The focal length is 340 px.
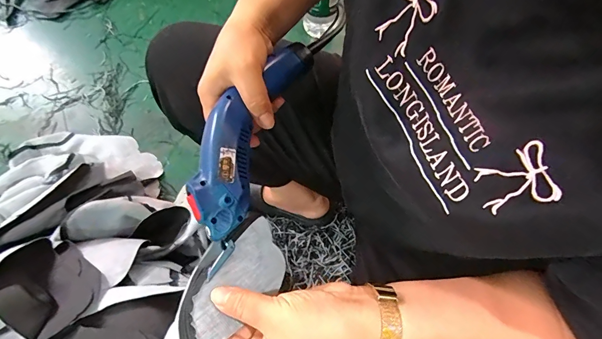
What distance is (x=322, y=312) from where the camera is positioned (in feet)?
0.806

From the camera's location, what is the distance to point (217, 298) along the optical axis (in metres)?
0.266

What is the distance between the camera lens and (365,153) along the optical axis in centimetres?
34.7

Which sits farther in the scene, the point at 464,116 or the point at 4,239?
the point at 4,239

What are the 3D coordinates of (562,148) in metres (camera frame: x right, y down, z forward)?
(0.138, -0.011, 0.182)

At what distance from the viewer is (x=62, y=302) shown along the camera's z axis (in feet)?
1.772

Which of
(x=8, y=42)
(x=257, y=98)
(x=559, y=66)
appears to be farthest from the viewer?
(x=8, y=42)

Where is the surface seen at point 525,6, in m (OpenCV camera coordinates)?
(0.118, -0.086, 0.182)

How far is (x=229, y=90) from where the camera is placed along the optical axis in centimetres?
32.3

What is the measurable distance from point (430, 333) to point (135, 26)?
1132 millimetres

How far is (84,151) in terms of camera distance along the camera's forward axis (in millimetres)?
860

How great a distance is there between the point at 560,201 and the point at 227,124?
24.4 centimetres

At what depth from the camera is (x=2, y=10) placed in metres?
1.064

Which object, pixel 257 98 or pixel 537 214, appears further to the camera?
pixel 257 98

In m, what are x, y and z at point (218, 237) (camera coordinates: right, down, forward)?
(-0.068, 0.056, 0.284)

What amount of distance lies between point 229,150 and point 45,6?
3.736 feet

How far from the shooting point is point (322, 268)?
71.7 cm

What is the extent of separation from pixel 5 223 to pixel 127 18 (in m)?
0.676

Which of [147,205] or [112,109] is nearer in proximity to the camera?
[147,205]

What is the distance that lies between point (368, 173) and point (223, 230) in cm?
16.0

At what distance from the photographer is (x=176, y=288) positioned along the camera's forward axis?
0.548m

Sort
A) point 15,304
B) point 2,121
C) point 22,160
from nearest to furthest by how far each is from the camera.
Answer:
point 15,304
point 22,160
point 2,121

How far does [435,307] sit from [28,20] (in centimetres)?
133.1
